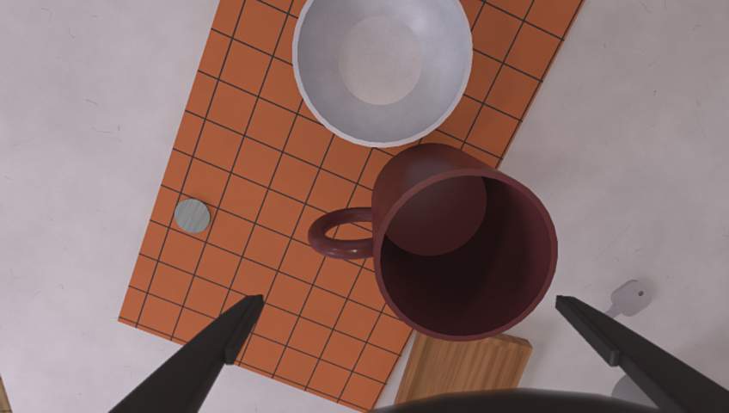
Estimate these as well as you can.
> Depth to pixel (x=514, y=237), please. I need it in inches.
9.4 inches.
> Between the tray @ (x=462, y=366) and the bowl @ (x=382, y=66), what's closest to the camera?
The bowl.
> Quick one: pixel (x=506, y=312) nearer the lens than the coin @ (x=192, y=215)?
Yes.
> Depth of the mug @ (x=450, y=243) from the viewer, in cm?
30.4 centimetres.
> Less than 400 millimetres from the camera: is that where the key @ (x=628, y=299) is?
Yes.
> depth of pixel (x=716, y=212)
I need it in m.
0.304 metres.
